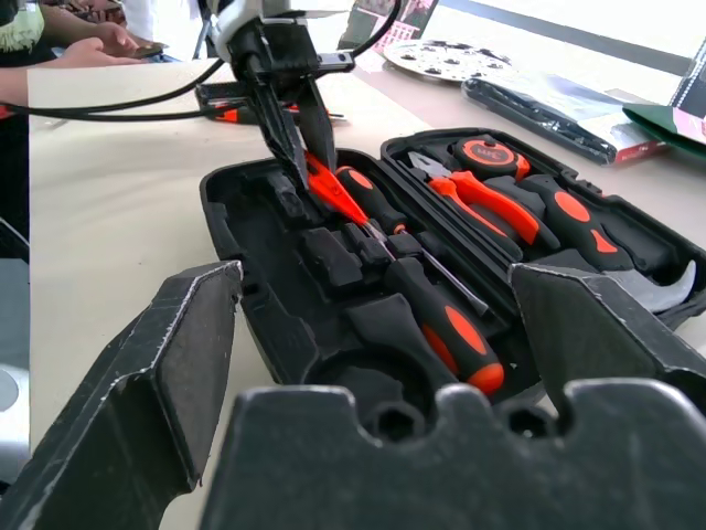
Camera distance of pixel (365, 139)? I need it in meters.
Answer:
0.456 m
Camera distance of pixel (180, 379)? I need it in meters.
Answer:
0.064 m
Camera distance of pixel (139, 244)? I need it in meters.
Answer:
0.294 m
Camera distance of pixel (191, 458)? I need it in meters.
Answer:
0.066 m
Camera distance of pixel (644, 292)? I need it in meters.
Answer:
0.259 m
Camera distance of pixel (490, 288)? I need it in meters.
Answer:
0.252 m
